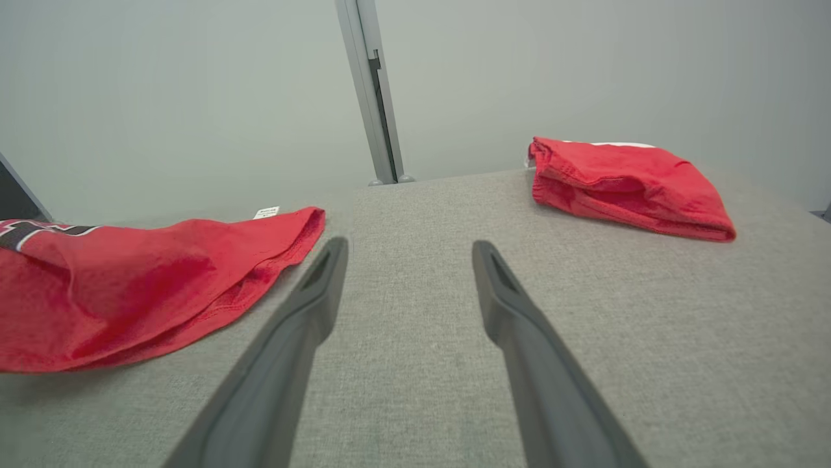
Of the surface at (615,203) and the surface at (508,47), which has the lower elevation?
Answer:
surface at (615,203)
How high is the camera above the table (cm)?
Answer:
16.9
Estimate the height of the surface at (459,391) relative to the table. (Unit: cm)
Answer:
0.0
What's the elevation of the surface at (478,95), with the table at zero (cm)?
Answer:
1.5
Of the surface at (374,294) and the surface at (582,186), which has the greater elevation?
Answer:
surface at (582,186)
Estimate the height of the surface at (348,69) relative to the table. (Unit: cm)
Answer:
9.2
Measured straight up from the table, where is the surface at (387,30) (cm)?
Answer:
14.4
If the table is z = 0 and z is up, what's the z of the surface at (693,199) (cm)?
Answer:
2.6
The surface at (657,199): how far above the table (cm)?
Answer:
2.7
